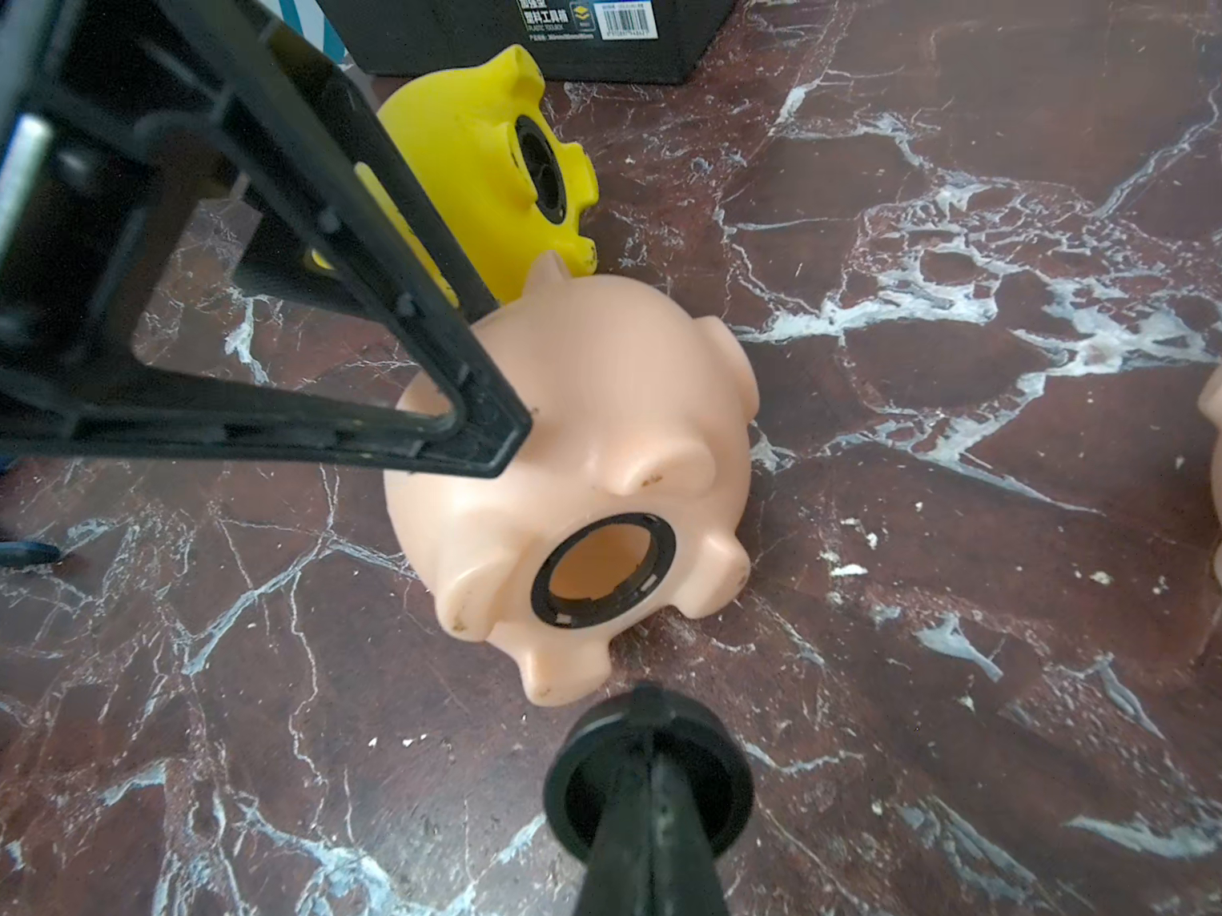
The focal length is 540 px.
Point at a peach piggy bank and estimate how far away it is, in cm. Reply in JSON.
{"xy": [555, 552], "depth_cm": 13.9}
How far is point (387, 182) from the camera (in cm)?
16.7
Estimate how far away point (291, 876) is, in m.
0.195
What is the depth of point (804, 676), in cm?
18.5
